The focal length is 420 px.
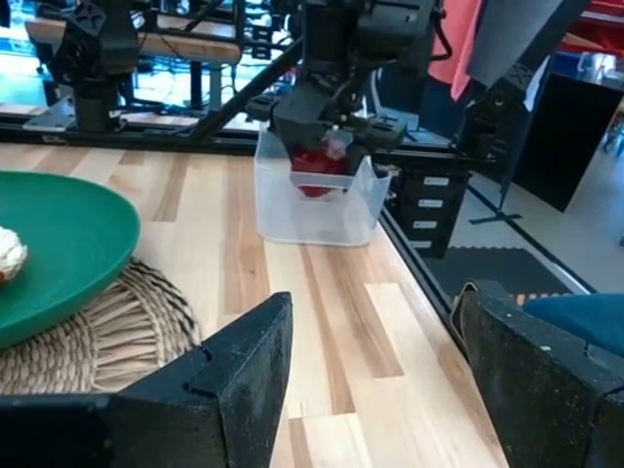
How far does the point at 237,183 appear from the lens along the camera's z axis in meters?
0.566

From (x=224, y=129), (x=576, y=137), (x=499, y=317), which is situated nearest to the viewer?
(x=499, y=317)

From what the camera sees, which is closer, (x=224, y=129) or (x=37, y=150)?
(x=37, y=150)

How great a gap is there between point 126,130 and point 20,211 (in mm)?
282

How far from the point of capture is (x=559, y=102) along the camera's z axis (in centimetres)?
292.4

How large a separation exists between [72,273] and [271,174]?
0.616ft

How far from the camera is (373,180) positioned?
420mm

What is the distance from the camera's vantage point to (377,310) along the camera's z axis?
0.362m

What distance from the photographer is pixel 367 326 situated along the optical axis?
13.45 inches

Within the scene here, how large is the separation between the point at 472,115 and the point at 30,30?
67.68 inches

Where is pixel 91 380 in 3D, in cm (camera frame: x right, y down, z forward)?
(-13.6, 9.1, 26.7)

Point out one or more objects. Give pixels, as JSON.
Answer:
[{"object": "clear tub", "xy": [316, 215]}]

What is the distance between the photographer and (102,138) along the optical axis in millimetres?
615

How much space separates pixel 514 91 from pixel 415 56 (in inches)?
14.47

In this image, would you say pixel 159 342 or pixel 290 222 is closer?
pixel 159 342

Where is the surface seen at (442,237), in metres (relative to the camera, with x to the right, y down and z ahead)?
(0.249, 0.006, 0.786)

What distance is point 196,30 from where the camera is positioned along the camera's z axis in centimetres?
195.1

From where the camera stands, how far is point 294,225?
443 mm
